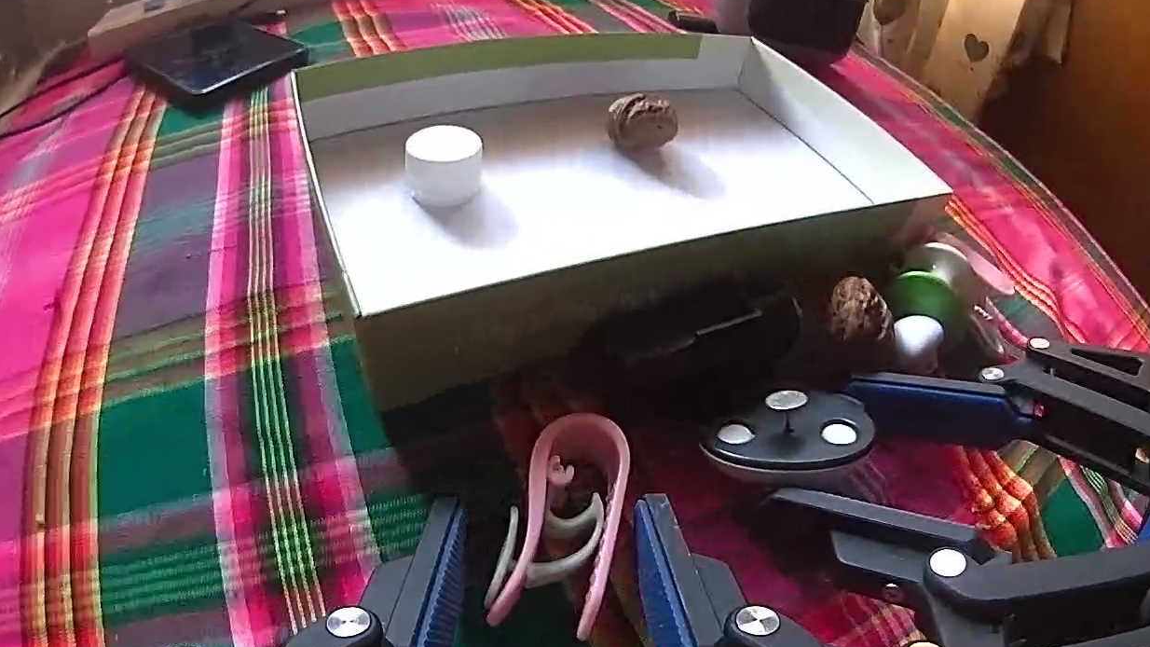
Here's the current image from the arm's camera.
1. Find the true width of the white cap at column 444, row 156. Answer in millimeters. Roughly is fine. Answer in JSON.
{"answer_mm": 27}
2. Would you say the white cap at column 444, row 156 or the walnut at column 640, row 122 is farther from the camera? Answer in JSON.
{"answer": "walnut"}
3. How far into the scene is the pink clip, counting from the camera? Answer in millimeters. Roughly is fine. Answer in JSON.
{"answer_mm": 133}
